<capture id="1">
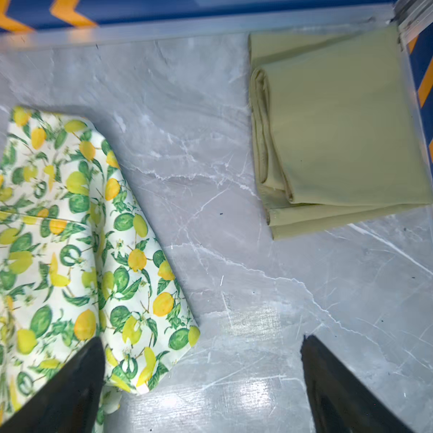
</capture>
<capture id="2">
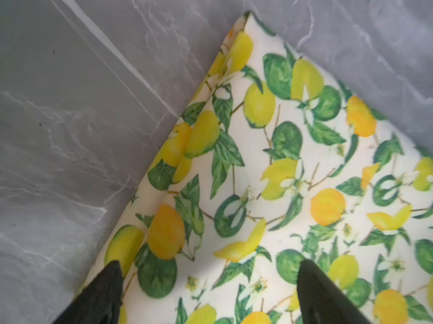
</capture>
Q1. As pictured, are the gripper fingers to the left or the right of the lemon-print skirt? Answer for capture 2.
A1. left

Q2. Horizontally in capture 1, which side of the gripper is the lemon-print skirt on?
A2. left

